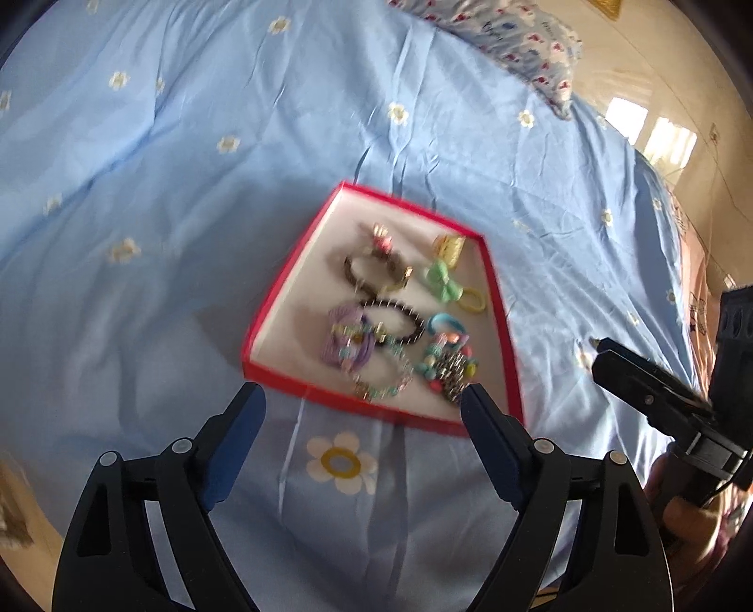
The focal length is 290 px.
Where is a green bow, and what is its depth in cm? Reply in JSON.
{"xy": [445, 290], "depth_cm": 29.1}
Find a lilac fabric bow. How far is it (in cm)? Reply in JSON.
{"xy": [348, 313], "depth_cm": 22.4}
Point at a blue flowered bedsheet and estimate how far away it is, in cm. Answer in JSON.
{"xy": [173, 141], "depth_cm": 42.3}
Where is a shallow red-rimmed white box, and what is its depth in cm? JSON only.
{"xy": [286, 334], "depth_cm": 21.7}
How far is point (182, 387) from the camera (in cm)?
17.7
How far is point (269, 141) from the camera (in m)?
0.461
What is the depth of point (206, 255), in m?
0.274
